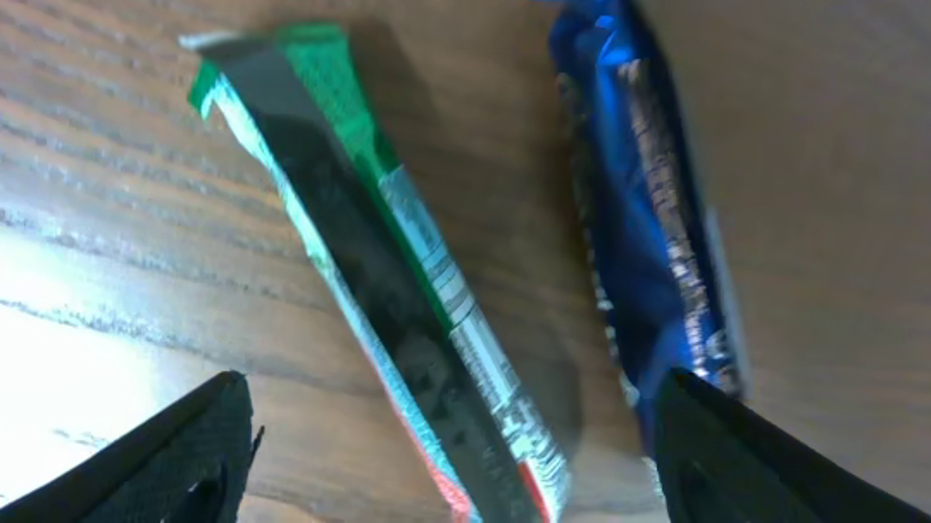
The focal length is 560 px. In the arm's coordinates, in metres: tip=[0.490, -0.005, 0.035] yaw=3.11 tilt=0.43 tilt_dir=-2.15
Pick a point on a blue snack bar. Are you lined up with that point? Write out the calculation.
Blue snack bar: pixel (640, 230)
Going straight down, the gripper lands at: (426, 382)
Offset right in the picture ≈ 0.049 m
Offset up in the picture ≈ 0.029 m
Picture right, in the arm's axes = (cos(yaw), sin(yaw)) = (cos(3.11), sin(3.11)) = (-1.000, 0.032)
Picture up, in the arm's axes = (-sin(yaw), cos(yaw)) = (-0.032, -1.000)
Move = offset right × picture right + offset up × picture up = 0.049 × (-1.000, 0.032) + 0.029 × (-0.032, -1.000) = (-0.050, -0.027) m
Goal = tip + move = (0.490, -0.005) + (-0.050, -0.027) = (0.440, -0.032) m
Distance to move = √((-0.050)² + (-0.027)²) = 0.057 m
Lined up (within 0.02 m)? 0.057 ≥ 0.02, so no
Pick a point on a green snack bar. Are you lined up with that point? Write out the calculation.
Green snack bar: pixel (373, 264)
Going straight down, the gripper lands at: (426, 382)
Offset right in the picture ≈ -0.010 m
Offset up in the picture ≈ 0.024 m
Picture right, in the arm's axes = (cos(yaw), sin(yaw)) = (cos(3.11), sin(3.11)) = (-1.000, 0.032)
Picture up, in the arm's axes = (-sin(yaw), cos(yaw)) = (-0.032, -1.000)
Move = offset right × picture right + offset up × picture up = -0.010 × (-1.000, 0.032) + 0.024 × (-0.032, -1.000) = (0.009, -0.024) m
Goal = tip + move = (0.490, -0.005) + (0.009, -0.024) = (0.499, -0.029) m
Distance to move = √(0.009² + (-0.024)²) = 0.026 m
Lined up (within 0.02 m)? 0.026 ≥ 0.02, so no
